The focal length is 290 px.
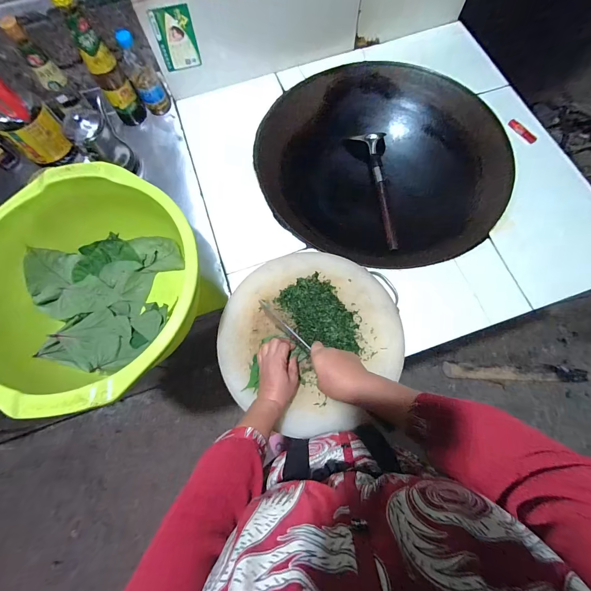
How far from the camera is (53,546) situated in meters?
1.15

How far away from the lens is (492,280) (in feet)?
2.09

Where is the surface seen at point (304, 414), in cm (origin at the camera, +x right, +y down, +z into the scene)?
(1.6, 22.6, 56.1)

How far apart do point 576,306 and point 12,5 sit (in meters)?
2.05

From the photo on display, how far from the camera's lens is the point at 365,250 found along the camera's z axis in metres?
0.75

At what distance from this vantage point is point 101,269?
649 mm

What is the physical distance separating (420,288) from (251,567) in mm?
627

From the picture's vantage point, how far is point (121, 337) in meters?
0.60

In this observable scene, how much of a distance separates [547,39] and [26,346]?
2141 mm

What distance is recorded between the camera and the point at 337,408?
55.8 cm

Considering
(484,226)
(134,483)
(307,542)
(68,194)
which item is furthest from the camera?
(134,483)

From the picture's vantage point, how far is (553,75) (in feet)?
4.40

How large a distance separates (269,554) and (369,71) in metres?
1.07

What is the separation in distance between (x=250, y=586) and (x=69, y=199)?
0.75 metres

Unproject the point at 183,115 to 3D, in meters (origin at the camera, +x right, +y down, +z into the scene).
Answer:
(-0.315, -0.506, 0.827)

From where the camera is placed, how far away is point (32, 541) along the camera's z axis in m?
1.18

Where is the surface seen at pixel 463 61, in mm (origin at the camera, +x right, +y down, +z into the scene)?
(491, -682, 859)

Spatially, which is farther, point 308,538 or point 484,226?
point 484,226

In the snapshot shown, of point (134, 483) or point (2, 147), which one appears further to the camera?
point (134, 483)

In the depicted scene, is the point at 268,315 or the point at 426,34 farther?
the point at 426,34

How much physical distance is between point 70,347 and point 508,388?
153.3 cm

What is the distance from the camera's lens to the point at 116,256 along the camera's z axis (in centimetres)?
66.8

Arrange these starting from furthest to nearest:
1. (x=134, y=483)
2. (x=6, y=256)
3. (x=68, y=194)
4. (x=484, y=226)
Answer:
(x=134, y=483) → (x=484, y=226) → (x=68, y=194) → (x=6, y=256)
